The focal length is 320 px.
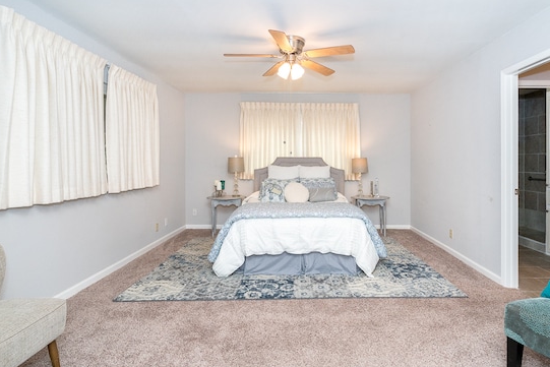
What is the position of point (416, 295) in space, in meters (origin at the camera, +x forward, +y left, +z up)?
(2.72, -1.24, -0.98)

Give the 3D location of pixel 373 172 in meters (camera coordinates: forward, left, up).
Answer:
(5.66, -1.80, 0.20)

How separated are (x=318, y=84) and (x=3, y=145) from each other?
3.93m

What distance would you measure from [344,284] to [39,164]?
2765 mm

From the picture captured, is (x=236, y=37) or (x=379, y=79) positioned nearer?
(x=236, y=37)

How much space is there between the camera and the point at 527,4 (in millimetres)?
2355

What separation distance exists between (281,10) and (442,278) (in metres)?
2.95

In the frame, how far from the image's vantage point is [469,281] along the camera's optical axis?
3059 mm

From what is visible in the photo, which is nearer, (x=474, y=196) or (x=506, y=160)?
(x=506, y=160)

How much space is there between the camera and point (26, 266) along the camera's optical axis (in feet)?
8.25

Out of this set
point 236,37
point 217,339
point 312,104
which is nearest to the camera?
point 217,339

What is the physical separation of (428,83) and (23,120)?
4882 millimetres

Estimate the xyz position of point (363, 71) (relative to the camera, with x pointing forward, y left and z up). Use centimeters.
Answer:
(420, -120, 151)

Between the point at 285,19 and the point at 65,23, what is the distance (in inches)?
77.0

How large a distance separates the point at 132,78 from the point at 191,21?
55.9 inches

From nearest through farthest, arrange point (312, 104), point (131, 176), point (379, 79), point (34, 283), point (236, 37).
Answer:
1. point (34, 283)
2. point (236, 37)
3. point (131, 176)
4. point (379, 79)
5. point (312, 104)

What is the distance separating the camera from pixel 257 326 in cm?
228

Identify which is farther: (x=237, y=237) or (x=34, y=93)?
(x=237, y=237)

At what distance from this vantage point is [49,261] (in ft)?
8.89

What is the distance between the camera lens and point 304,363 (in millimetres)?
1843

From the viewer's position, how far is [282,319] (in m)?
2.37

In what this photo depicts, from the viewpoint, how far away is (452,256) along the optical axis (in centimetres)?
389

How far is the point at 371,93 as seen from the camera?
5.48m
